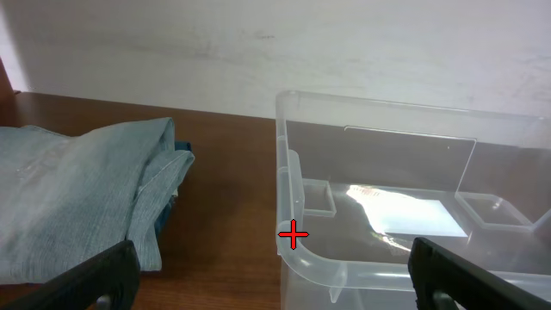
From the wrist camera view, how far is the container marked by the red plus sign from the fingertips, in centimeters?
Around 5.9 centimeters.
